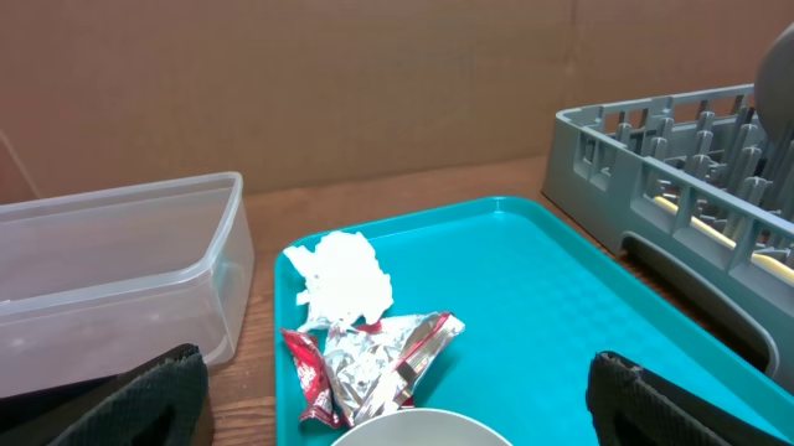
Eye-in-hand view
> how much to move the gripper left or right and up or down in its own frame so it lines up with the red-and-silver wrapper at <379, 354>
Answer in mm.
13 left, 130 down
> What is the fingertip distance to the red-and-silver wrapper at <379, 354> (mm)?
190
